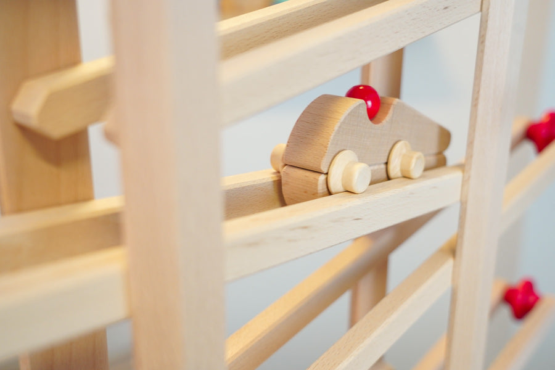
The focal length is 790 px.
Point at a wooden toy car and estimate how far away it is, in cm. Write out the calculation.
Position in the image: (355, 147)
Edge pixels: (271, 161), (448, 131)
Apparent size = sqrt((448 - 271)^2 + (161 - 131)^2) = 180 px
True size: about 8.9 cm
Distance from the camera = focal length * true size / apparent size = 790 * 8.9 / 180 = 39.1 cm
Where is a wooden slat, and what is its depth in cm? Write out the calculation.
Position in the image: (333, 220)
Edge pixels: (227, 251), (460, 179)
Apparent size = sqrt((460 - 227)^2 + (251 - 179)^2) = 244 px
True size: about 10.8 cm
Distance from the camera = focal length * true size / apparent size = 790 * 10.8 / 244 = 35.0 cm
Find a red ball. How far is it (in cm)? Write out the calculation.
Position in the image: (367, 98)
Edge pixels: (354, 86), (378, 110)
Apparent size = sqrt((378 - 354)^2 + (110 - 86)^2) = 34 px
True size: about 1.8 cm
Distance from the camera = focal length * true size / apparent size = 790 * 1.8 / 34 = 41.8 cm
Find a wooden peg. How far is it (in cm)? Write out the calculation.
Position in the image: (348, 174)
Edge pixels: (329, 170), (370, 177)
Apparent size = sqrt((370 - 329)^2 + (177 - 170)^2) = 42 px
True size: about 2.0 cm
Distance from the camera = focal length * true size / apparent size = 790 * 2.0 / 42 = 37.6 cm
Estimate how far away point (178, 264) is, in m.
0.291
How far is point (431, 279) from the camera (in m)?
0.425
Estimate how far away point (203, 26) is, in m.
0.282
